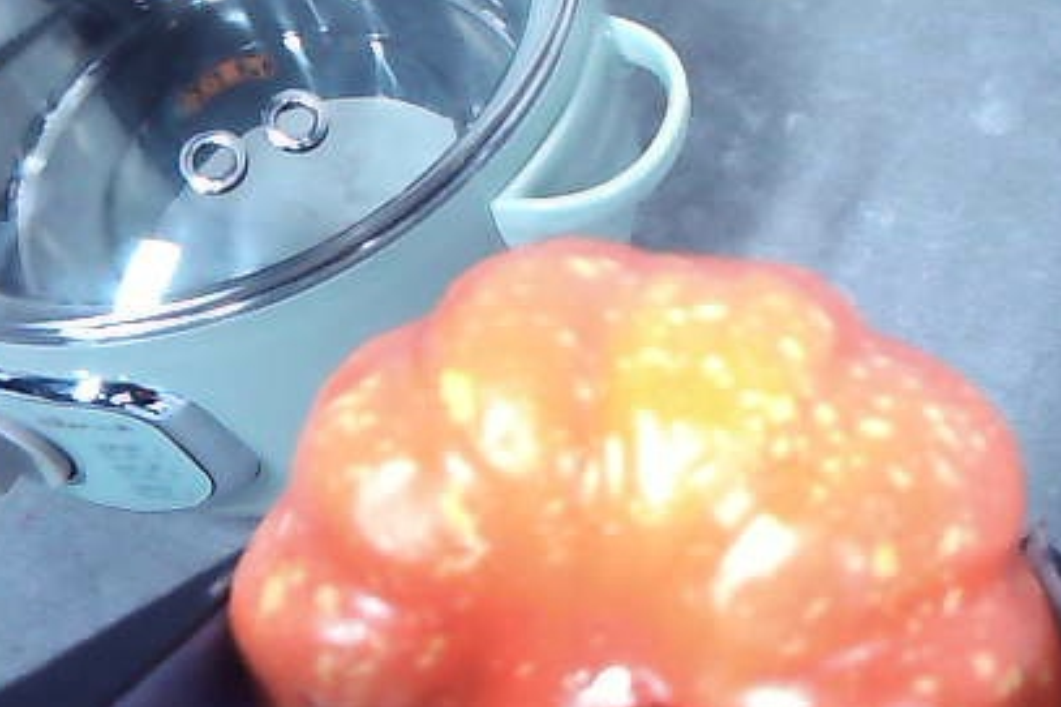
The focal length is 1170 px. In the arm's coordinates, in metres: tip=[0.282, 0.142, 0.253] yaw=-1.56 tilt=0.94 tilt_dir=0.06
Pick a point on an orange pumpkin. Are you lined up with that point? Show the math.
Orange pumpkin: pixel (645, 583)
Going straight down, the gripper lands at: (650, 570)
Gap right in the image ≈ 0.002 m
Gap up in the image ≈ -0.017 m
Image right, in the arm's axes = (cos(yaw), sin(yaw)) = (cos(-1.56), sin(-1.56)) = (0.011, -1.000)
Image up, in the arm's axes = (-sin(yaw), cos(yaw)) = (1.000, 0.011)
Move = gap right × image right + gap up × image up = 0.002 × (0.011, -1.000) + (-0.017) × (1.000, 0.011) = (-0.017, -0.002) m
Target = tip + move = (0.282, 0.142) + (-0.017, -0.002) = (0.265, 0.140) m
Distance to move = √((-0.017)² + (-0.002)²) = 0.017 m
Lined up (within 0.02 m)? 0.017 < 0.02, so yes
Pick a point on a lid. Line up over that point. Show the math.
Lid: pixel (321, 35)
Going straight down, the gripper lands at: (650, 570)
Gap right in the image ≈ -0.141 m
Gap up in the image ≈ 0.298 m
Image right, in the arm's axes = (cos(yaw), sin(yaw)) = (cos(-1.56), sin(-1.56)) = (0.011, -1.000)
Image up, in the arm's axes = (-sin(yaw), cos(yaw)) = (1.000, 0.011)
Move = gap right × image right + gap up × image up = -0.141 × (0.011, -1.000) + 0.298 × (1.000, 0.011) = (0.296, 0.144) m
Target = tip + move = (0.282, 0.142) + (0.296, 0.144) = (0.578, 0.286) m
Distance to move = √(0.296² + 0.144²) = 0.329 m
Lined up to begin with (within 0.02 m)? 0.329 ≥ 0.02, so no
